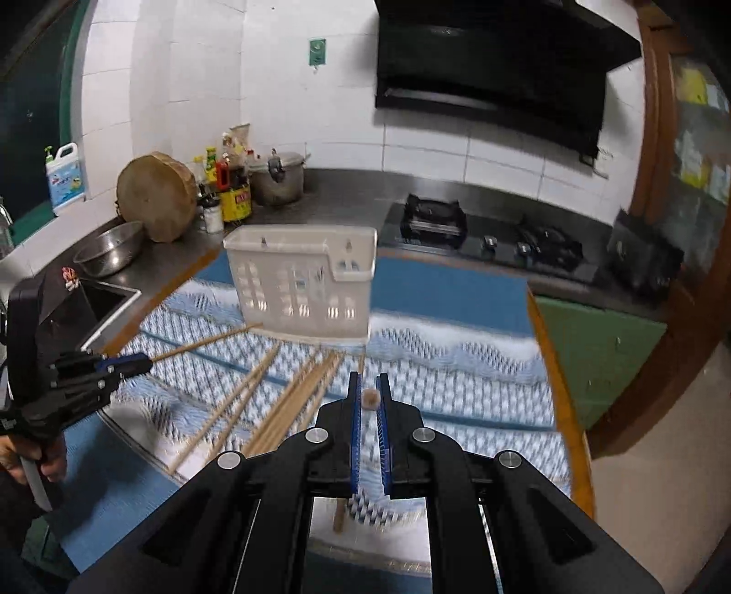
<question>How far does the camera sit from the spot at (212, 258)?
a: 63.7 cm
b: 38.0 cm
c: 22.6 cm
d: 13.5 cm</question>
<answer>a</answer>
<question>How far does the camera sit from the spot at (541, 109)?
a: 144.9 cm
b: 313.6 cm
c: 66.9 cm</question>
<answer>c</answer>
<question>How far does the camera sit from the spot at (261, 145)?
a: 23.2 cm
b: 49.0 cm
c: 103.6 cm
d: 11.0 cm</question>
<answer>c</answer>
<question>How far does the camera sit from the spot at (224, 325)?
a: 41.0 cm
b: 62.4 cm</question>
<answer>a</answer>
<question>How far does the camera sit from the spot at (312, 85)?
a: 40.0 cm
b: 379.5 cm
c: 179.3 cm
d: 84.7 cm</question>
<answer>d</answer>
